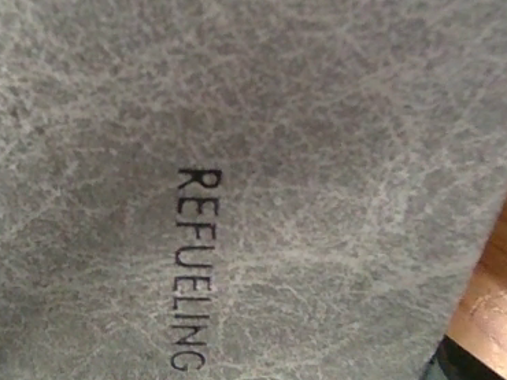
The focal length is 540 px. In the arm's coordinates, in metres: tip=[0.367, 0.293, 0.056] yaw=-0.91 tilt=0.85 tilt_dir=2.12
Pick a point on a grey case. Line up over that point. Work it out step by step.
Grey case: pixel (326, 15)
Where the gripper would land: (192, 333)
Gap right in the picture ≈ 0.027 m
Gap up in the picture ≈ 0.060 m
Picture right, in the arm's axes = (cos(yaw), sin(yaw)) = (cos(-0.91), sin(-0.91)) = (0.614, -0.790)
Picture up, in the arm's axes = (-sin(yaw), cos(yaw)) = (0.790, 0.614)
Move = gap right × picture right + gap up × picture up = 0.027 × (0.614, -0.790) + 0.060 × (0.790, 0.614) = (0.064, 0.016) m
Target = tip + move = (0.367, 0.293) + (0.064, 0.016) = (0.431, 0.309) m
Distance to move = √(0.064² + 0.016²) = 0.066 m
Lined up before moving (within 0.02 m)? 0.066 ≥ 0.02, so no
